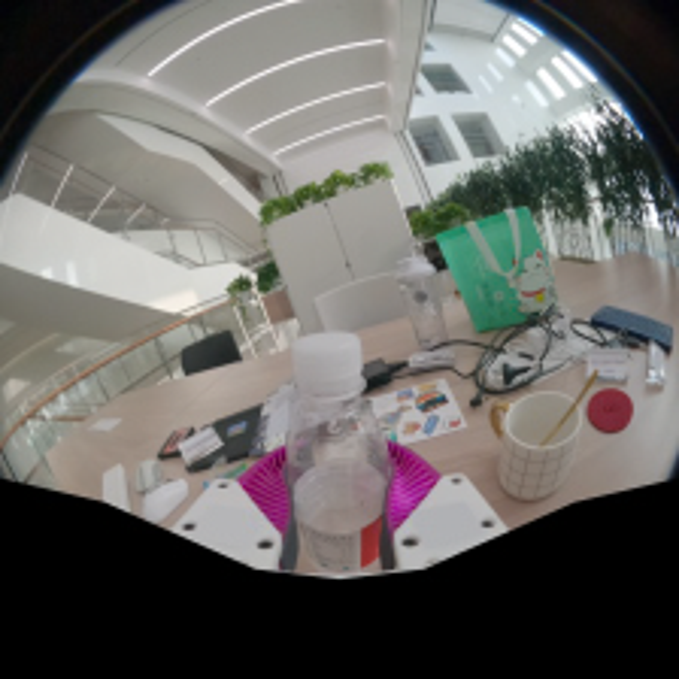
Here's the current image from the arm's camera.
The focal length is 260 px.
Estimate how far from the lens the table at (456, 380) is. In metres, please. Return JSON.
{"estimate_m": 0.42}

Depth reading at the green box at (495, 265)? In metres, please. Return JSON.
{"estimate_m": 0.51}

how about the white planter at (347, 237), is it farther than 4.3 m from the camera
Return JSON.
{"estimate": false}

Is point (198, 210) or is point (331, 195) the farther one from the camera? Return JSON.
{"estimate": "point (198, 210)"}

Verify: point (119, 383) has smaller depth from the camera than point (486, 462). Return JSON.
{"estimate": false}

